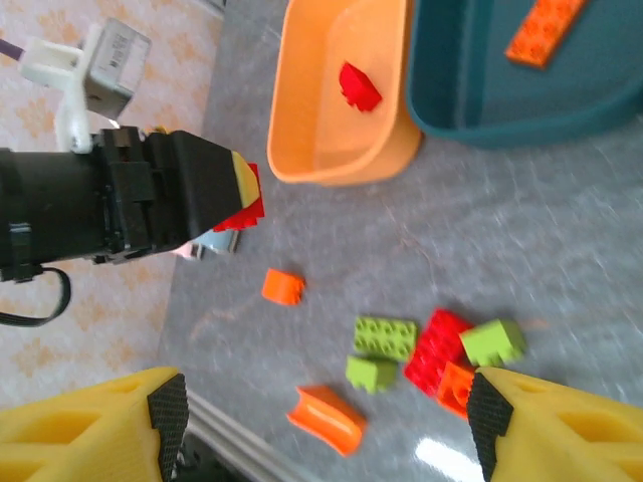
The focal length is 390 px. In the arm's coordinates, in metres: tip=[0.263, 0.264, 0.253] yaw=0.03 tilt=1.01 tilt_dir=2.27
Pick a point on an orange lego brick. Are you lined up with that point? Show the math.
Orange lego brick: at (282, 286)
Going straight down, the gripper lands at: (577, 359)
Error right in the image ~ -0.264 m
Error up in the image ~ 0.074 m
Image right, in the arm's axes = (cos(yaw), sin(yaw)) = (cos(0.03), sin(0.03)) = (1.000, 0.030)
Image up, in the arm's axes = (-sin(yaw), cos(yaw)) = (-0.030, 1.000)
Move = error right * image right + error up * image up = -0.264 * (1.000, 0.030) + 0.074 * (-0.030, 1.000) = (-0.266, 0.066) m
New position = tip + move = (0.263, 0.264) + (-0.266, 0.066) = (-0.003, 0.330) m
Length of the move = sqrt((-0.266)**2 + 0.066**2) = 0.274 m
Lined up (within 0.02 m)? 0.274 >= 0.02, so no
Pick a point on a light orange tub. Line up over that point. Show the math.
Light orange tub: at (327, 143)
Going straight down, the gripper lands at: (577, 359)
Error right in the image ~ -0.212 m
Error up in the image ~ 0.235 m
Image right, in the arm's axes = (cos(yaw), sin(yaw)) = (cos(0.03), sin(0.03)) = (1.000, 0.030)
Image up, in the arm's axes = (-sin(yaw), cos(yaw)) = (-0.030, 1.000)
Move = error right * image right + error up * image up = -0.212 * (1.000, 0.030) + 0.235 * (-0.030, 1.000) = (-0.219, 0.229) m
New position = tip + move = (0.263, 0.264) + (-0.219, 0.229) = (0.044, 0.493) m
Length of the move = sqrt((-0.219)**2 + 0.229**2) = 0.317 m
Lined up already (within 0.02 m)? 0.317 >= 0.02, so no
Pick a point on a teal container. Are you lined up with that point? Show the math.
Teal container: at (469, 95)
Going straight down, the gripper lands at: (577, 359)
Error right in the image ~ -0.046 m
Error up in the image ~ 0.218 m
Image right, in the arm's axes = (cos(yaw), sin(yaw)) = (cos(0.03), sin(0.03)) = (1.000, 0.030)
Image up, in the arm's axes = (-sin(yaw), cos(yaw)) = (-0.030, 1.000)
Move = error right * image right + error up * image up = -0.046 * (1.000, 0.030) + 0.218 * (-0.030, 1.000) = (-0.053, 0.217) m
New position = tip + move = (0.263, 0.264) + (-0.053, 0.217) = (0.210, 0.481) m
Length of the move = sqrt((-0.053)**2 + 0.217**2) = 0.223 m
Lined up (within 0.02 m)? 0.223 >= 0.02, so no
